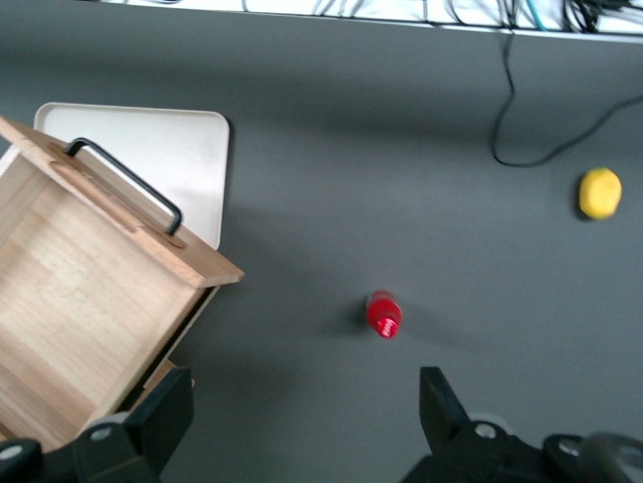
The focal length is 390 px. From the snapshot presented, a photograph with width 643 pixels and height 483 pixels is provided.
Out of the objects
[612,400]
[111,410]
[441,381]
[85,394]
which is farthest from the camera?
[612,400]

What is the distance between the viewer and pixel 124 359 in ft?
1.651

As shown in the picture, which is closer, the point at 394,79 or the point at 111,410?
the point at 111,410

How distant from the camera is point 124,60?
71.8 centimetres

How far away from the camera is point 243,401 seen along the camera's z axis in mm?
712

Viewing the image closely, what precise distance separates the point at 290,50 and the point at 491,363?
2.166ft

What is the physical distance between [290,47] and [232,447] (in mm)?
739

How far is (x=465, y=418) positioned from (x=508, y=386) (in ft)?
2.178

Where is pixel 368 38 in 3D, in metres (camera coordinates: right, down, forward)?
(0.074, -0.359, 0.682)

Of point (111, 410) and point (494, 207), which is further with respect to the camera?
point (494, 207)

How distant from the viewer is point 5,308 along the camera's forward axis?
0.516 metres

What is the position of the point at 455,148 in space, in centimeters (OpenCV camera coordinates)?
(22.5, -16.3, 67.3)

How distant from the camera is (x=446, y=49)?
672 mm

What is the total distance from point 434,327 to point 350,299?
6.15 inches

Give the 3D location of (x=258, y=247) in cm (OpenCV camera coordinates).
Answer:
(-12.3, 1.0, 70.4)

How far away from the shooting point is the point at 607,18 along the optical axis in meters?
0.652

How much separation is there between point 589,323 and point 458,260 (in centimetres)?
24.7

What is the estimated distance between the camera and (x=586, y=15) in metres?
0.655

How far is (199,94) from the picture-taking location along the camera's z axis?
707 millimetres

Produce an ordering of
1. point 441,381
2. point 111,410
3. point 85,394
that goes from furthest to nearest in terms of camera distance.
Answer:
1. point 85,394
2. point 111,410
3. point 441,381

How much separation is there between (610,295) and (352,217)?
462 mm

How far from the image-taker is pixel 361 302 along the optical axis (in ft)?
2.267

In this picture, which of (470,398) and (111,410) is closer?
(111,410)
